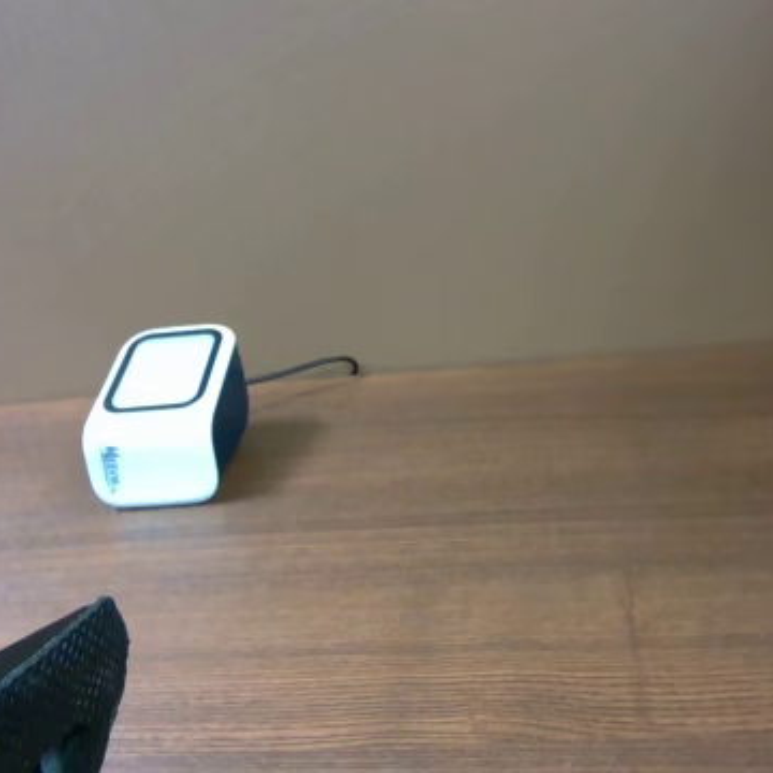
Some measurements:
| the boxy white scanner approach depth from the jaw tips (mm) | 343 |
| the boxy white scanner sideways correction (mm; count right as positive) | -197 |
